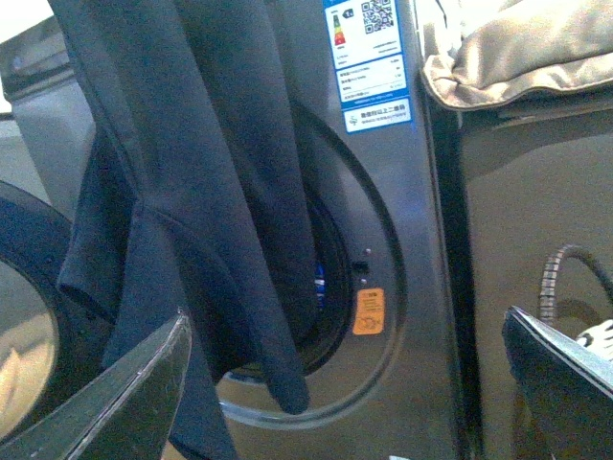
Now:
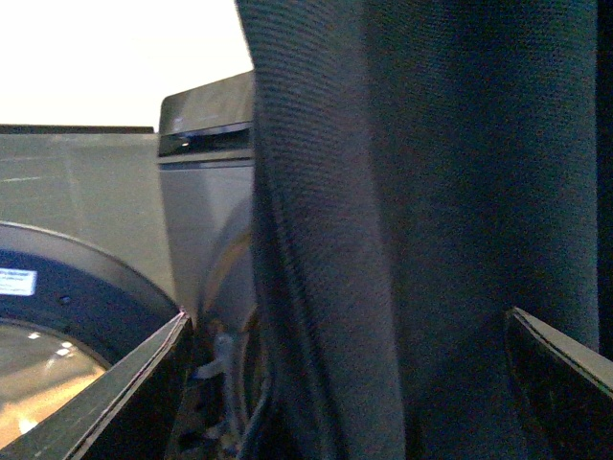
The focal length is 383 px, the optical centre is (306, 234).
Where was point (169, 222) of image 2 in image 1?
[28, 149]
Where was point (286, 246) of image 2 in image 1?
moved
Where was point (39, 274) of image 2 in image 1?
out of view
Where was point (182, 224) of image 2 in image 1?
[41, 146]
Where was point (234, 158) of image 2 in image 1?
[70, 77]
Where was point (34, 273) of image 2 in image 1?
out of view
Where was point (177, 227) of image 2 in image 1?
[37, 150]
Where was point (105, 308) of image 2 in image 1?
out of view
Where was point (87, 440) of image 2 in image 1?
on the gripper
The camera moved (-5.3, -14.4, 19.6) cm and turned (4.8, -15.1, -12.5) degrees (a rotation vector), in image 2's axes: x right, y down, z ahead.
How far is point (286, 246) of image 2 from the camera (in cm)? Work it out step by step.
Match in image 1: it moved, so can't triangulate
Depth ≈ 6.9 cm
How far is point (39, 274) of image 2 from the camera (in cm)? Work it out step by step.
Match in image 1: out of view, so can't triangulate
Depth ≈ 39.8 cm
